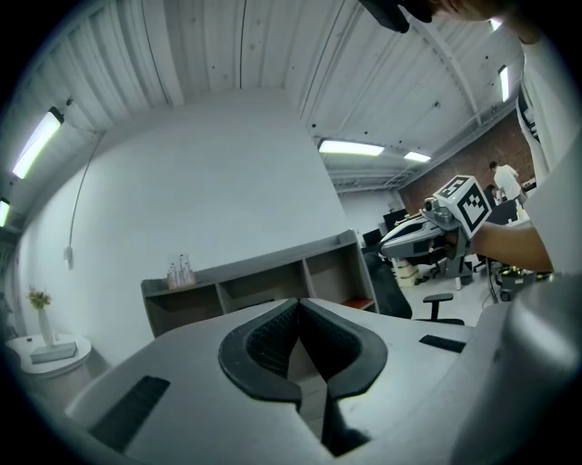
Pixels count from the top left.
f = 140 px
From where this photo was taken, how far away is the spot at (279, 258)? Use centimeters. 60.5 centimetres
Of the two, the spot at (226, 264) and the spot at (389, 172), which is closest to the camera? The spot at (226, 264)
distance from camera to the spot at (414, 277)? Use centimeters. 219.2 centimetres
